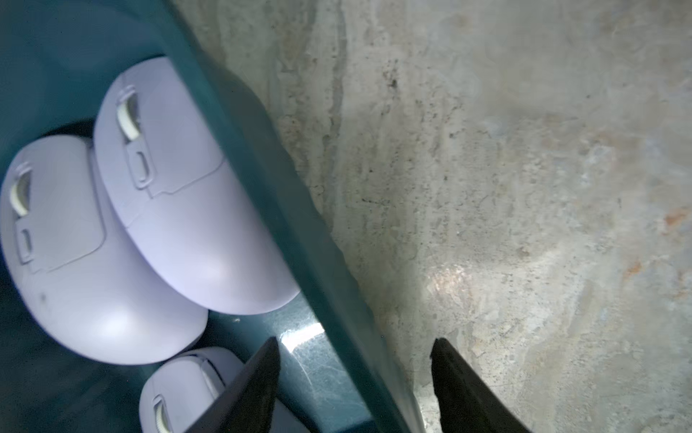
In the wrist camera view, aligning the jaws with the teal bin at pixel x=63, y=386 takes a move of 13.1cm left and 2.7cm down.
